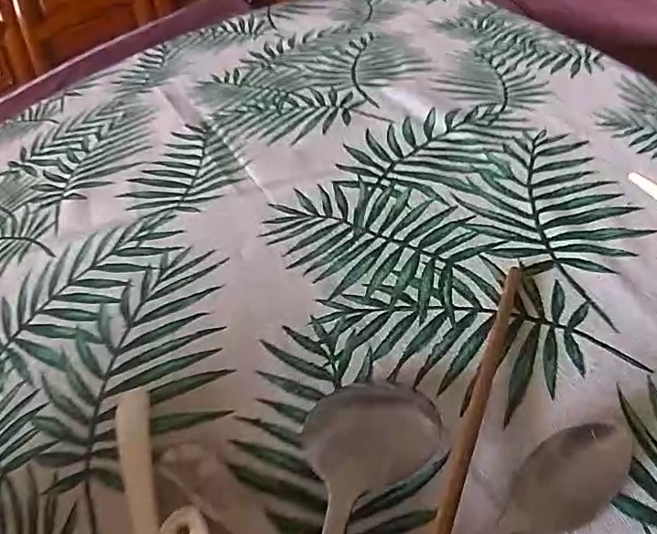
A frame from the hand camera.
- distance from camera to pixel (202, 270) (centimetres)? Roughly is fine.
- Roughly 25 centimetres from the viewpoint.
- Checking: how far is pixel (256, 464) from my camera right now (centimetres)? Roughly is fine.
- 18 centimetres, roughly.
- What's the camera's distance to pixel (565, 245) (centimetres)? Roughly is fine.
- Its depth is about 23 centimetres.
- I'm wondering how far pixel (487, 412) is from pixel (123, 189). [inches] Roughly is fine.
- Somewhere around 10 inches.
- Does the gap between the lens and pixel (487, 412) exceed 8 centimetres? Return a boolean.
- True
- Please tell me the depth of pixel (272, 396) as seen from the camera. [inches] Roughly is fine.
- I'd say 8 inches.
